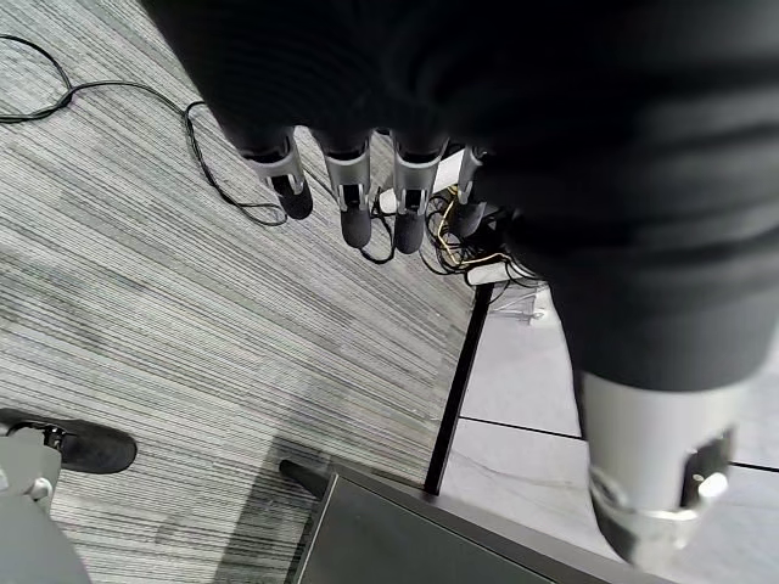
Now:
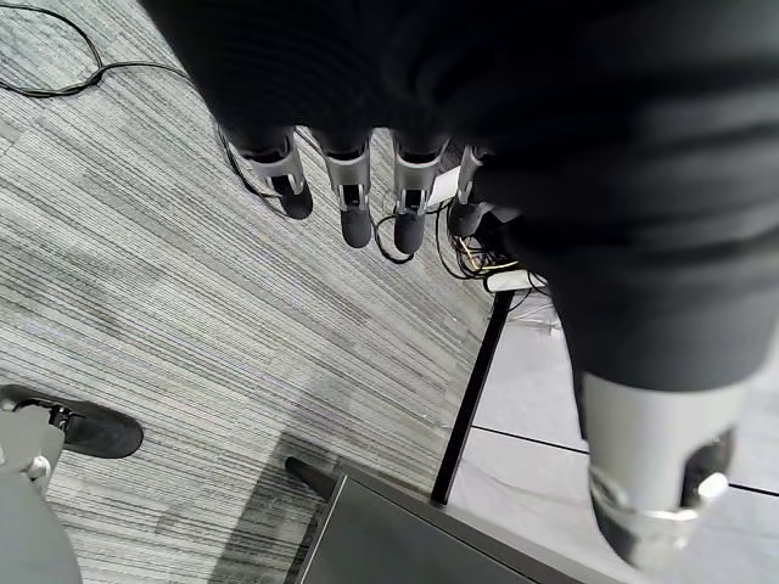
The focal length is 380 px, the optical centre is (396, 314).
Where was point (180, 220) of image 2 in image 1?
[160, 236]
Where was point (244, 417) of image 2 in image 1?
[235, 425]
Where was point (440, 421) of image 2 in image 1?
[428, 415]
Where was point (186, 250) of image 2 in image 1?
[168, 264]
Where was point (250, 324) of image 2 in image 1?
[235, 333]
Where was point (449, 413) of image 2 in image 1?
[437, 406]
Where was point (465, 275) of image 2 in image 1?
[446, 271]
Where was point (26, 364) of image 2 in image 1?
[16, 387]
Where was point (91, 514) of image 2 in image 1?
[91, 528]
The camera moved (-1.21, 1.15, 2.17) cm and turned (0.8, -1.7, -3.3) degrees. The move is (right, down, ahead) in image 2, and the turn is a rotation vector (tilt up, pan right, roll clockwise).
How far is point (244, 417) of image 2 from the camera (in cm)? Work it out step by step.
In image 1: (235, 425)
Lens distortion: small
With the camera's turn undone = (235, 425) rotated by (-0.8, 1.7, 3.3) degrees = (241, 420)
Shift in x = 241 - 244 = -3 px, too small to triangulate
Depth by eye ≈ 70.7 cm
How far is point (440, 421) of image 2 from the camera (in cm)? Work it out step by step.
In image 1: (428, 415)
Lens distortion: small
With the camera's turn undone = (428, 415) rotated by (-0.8, 1.7, 3.3) degrees = (433, 423)
Shift in x = 433 - 440 = -7 px, too small to triangulate
Depth by eye ≈ 102.7 cm
